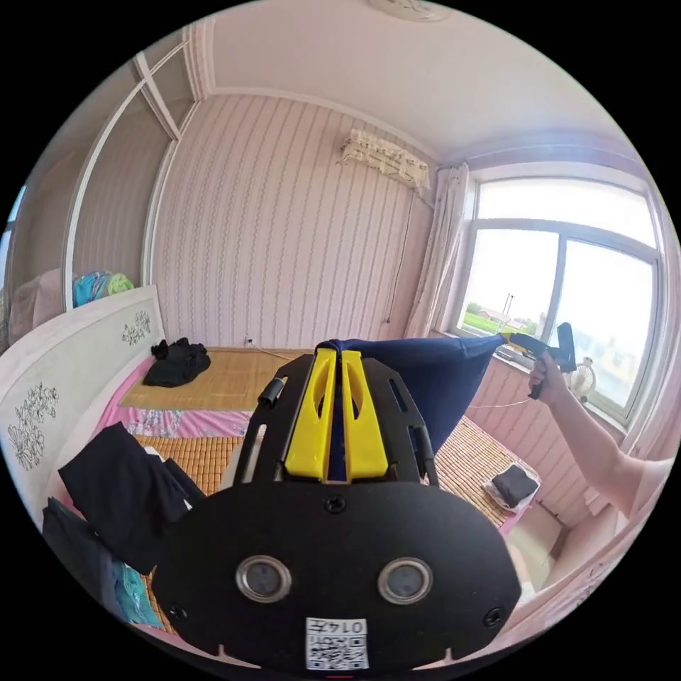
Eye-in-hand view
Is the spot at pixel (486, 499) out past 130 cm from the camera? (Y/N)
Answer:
N.
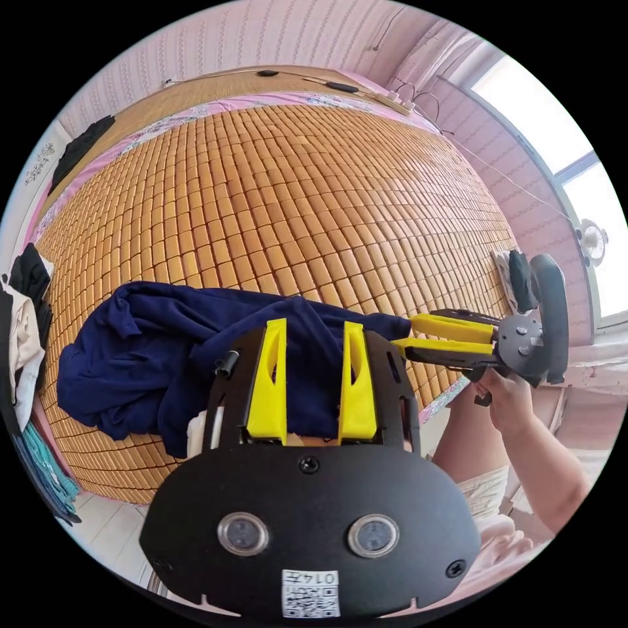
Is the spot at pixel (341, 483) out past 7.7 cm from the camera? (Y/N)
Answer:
N.
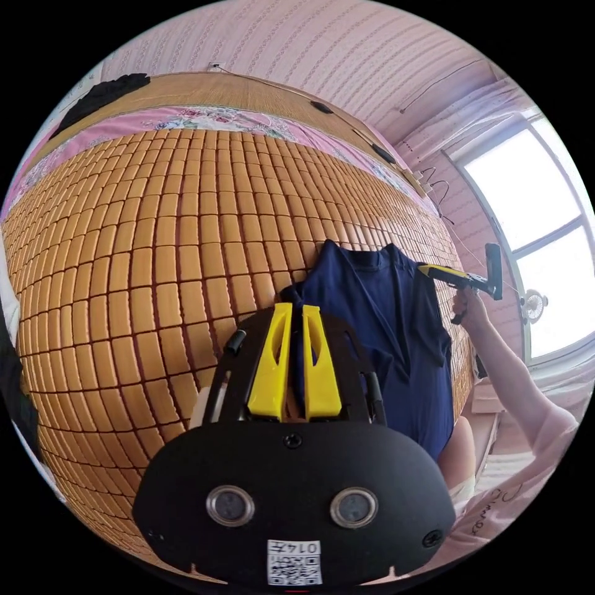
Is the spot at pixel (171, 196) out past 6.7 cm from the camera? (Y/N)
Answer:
Y.
